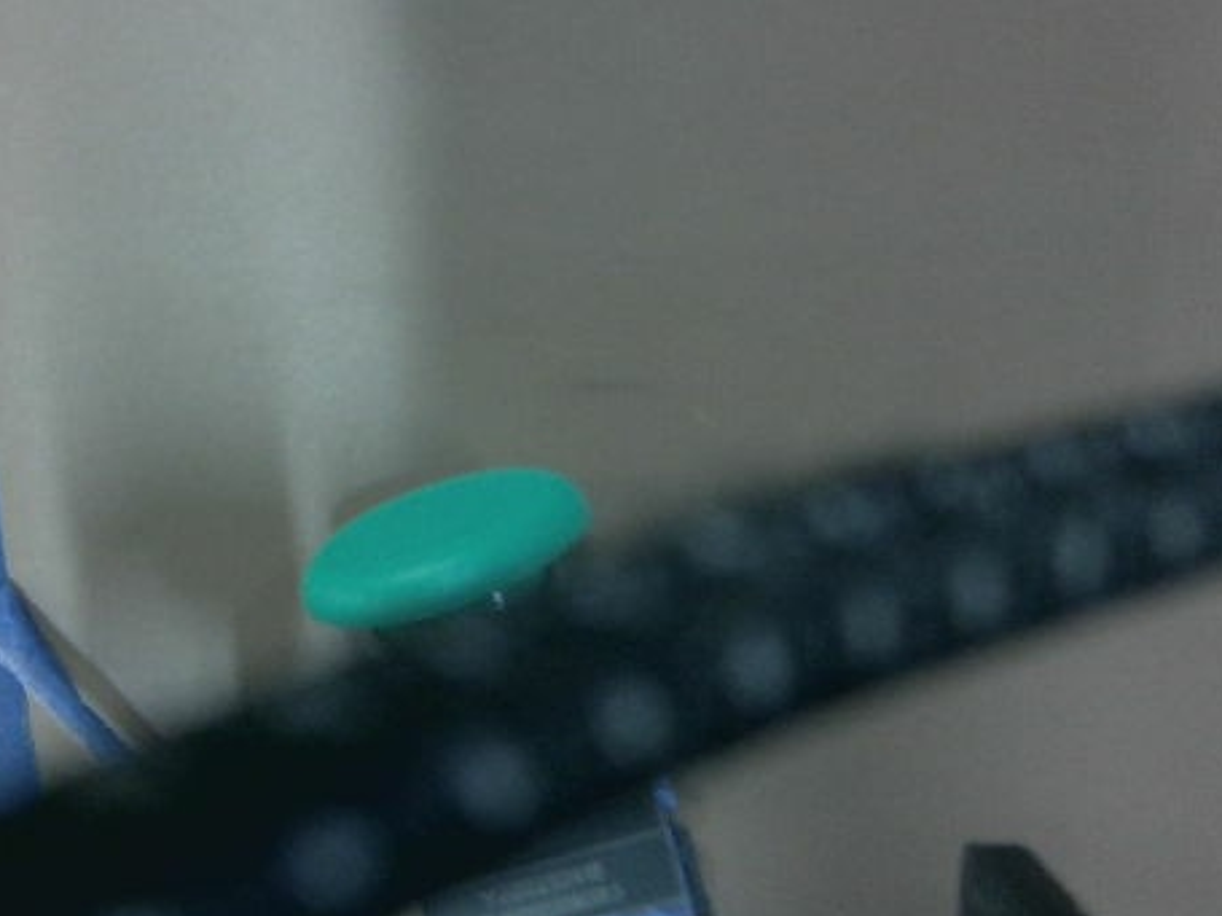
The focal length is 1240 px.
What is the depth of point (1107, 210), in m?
0.173
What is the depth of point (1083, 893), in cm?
19.1
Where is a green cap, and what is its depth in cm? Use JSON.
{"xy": [455, 541], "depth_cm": 15.6}
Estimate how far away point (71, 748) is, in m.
0.189
